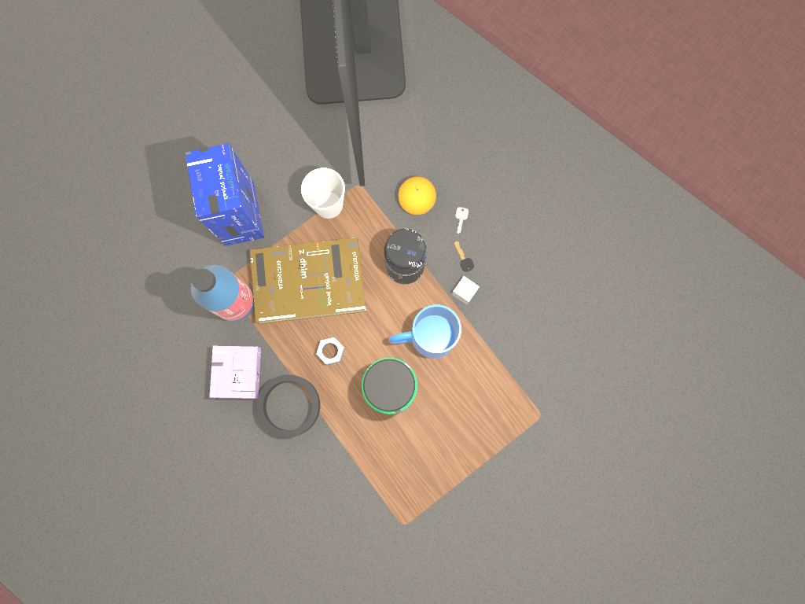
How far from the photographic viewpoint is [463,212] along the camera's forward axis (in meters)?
1.137

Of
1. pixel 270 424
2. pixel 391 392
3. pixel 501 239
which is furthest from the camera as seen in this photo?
pixel 501 239

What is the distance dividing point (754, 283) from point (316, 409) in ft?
2.415

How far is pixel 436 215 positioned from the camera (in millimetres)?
1140

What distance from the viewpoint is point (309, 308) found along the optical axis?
1.092m

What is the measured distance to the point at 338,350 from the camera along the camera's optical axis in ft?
3.550

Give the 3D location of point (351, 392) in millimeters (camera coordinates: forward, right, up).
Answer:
(1091, -82, -144)

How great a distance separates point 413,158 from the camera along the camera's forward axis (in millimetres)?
1157

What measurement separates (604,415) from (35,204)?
0.993 metres

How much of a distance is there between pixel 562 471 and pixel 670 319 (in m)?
0.302

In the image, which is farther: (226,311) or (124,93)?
(124,93)

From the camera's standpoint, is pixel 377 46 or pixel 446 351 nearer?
pixel 446 351

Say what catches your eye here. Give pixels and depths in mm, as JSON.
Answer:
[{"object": "key", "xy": [461, 217], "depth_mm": 1136}]

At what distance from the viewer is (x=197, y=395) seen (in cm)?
109.1

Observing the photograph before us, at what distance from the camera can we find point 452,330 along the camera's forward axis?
110.4 centimetres

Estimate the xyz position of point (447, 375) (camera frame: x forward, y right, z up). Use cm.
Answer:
(109.6, 7.2, -11.7)

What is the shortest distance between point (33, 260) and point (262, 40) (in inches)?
20.98

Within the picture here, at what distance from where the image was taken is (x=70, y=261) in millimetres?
1127
